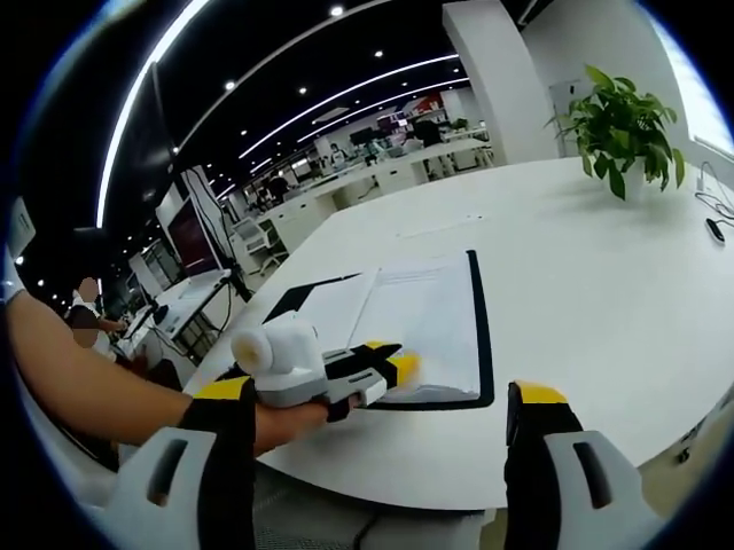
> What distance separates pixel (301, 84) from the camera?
Roughly 322.7 centimetres.
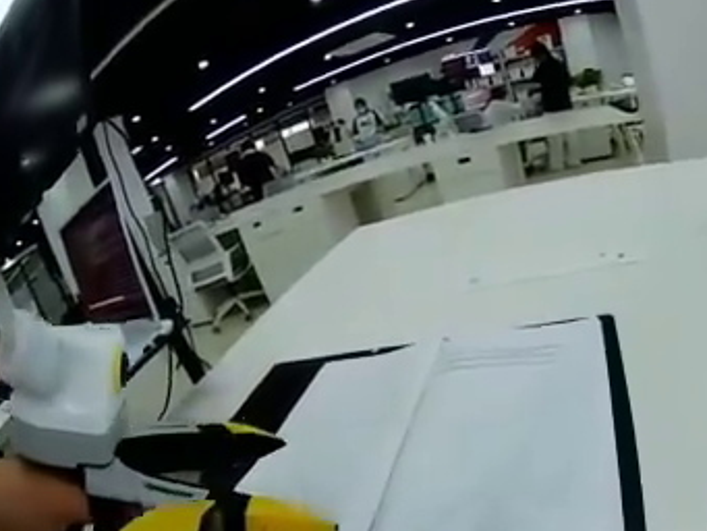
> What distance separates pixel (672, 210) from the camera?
Roughly 63.0 centimetres.
